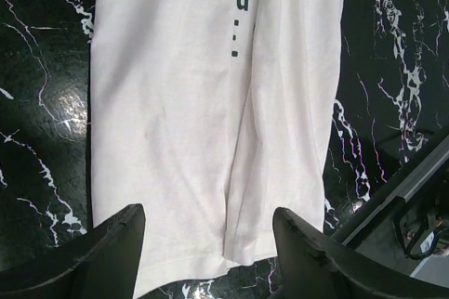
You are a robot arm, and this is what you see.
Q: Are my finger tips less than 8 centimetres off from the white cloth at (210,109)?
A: no
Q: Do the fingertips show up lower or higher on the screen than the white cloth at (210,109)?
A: lower
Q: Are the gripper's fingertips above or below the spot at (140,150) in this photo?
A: below
